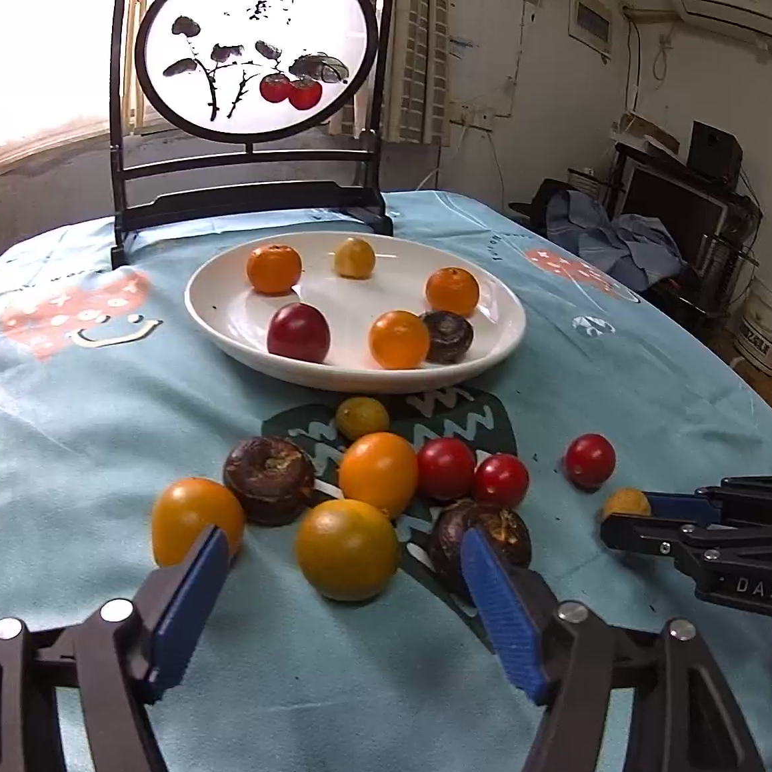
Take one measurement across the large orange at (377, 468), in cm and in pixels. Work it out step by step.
Actual size: about 3.5 cm
Opposite edges: (345, 453), (417, 487)
Apparent size = sqrt((417 - 345)^2 + (487 - 453)^2) = 80 px
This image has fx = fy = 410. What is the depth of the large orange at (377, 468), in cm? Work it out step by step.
Distance = focal length * actual size / apparent size = 410 * 3.5 / 80 = 17.9 cm
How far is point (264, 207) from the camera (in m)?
0.487
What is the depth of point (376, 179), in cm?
50.1
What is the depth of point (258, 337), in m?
0.282
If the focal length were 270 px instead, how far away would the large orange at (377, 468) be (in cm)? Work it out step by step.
Distance = focal length * actual size / apparent size = 270 * 3.5 / 80 = 11.8 cm
